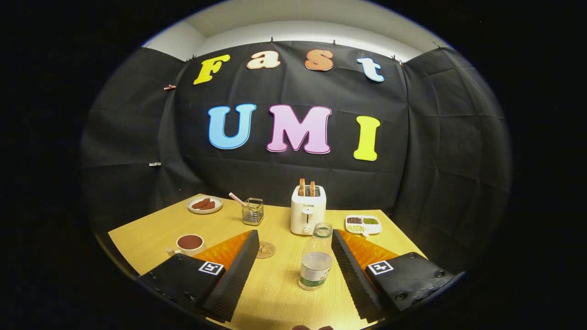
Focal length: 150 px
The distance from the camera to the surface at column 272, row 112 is 78.1 centimetres.
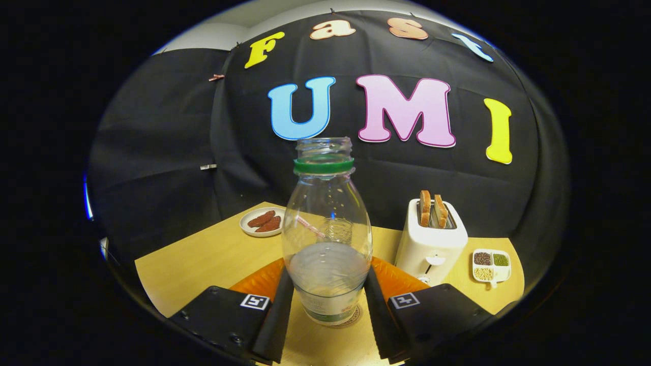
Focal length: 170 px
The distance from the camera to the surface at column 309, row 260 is 9.1 centimetres.
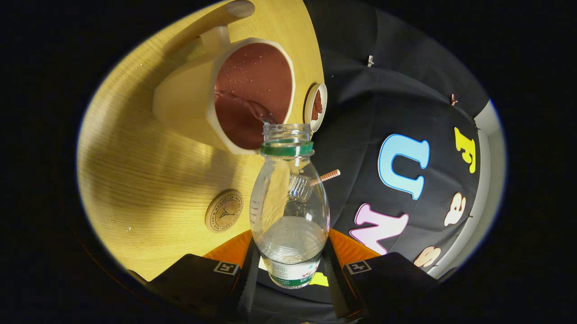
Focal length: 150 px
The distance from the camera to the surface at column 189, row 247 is 15.8 centimetres.
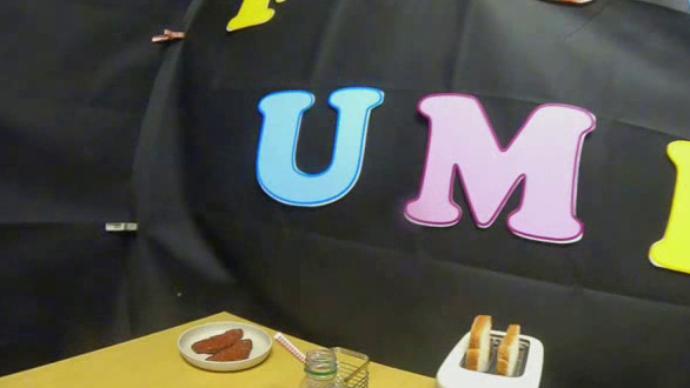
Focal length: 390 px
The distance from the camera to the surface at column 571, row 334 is 58.4 centimetres.
